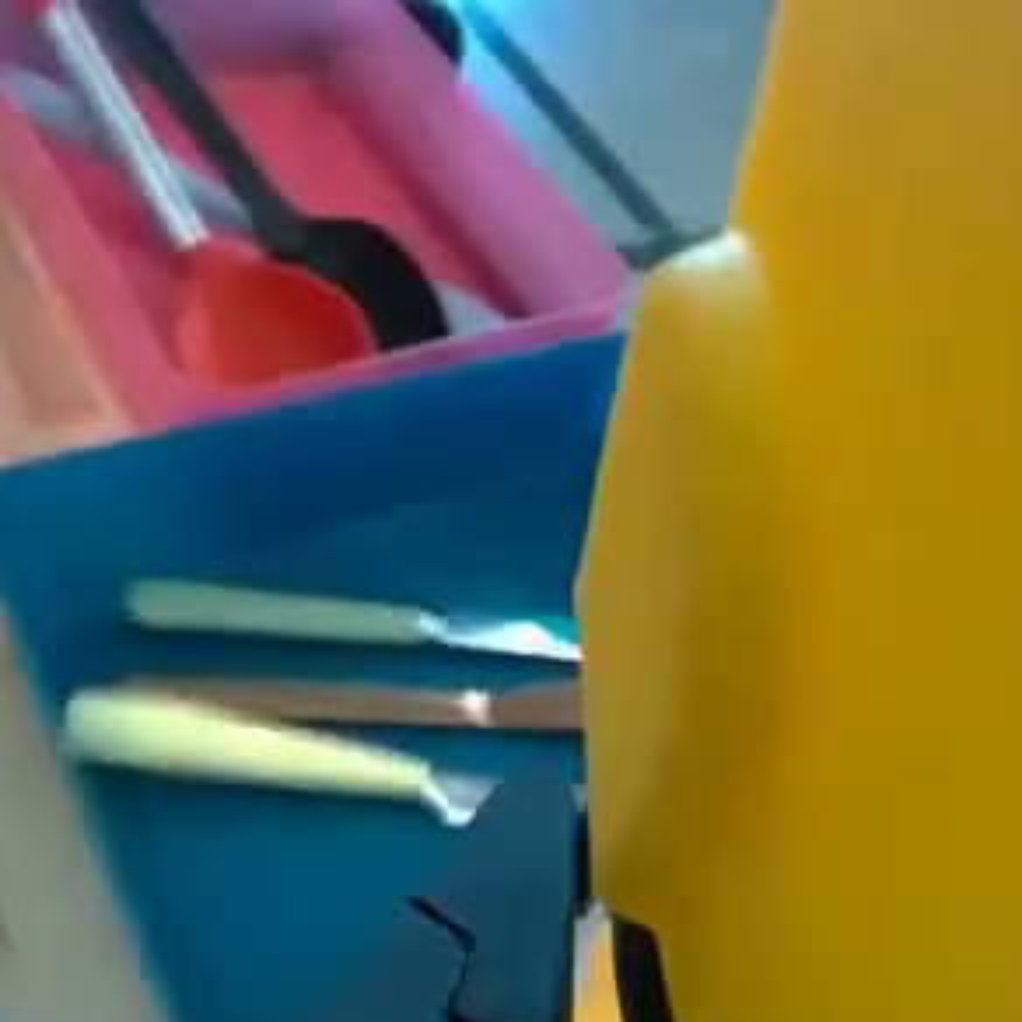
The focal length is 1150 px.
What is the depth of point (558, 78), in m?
0.65
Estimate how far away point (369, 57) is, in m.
0.53
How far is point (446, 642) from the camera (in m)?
0.39
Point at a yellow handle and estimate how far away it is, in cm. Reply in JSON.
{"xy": [173, 736], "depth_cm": 33.6}
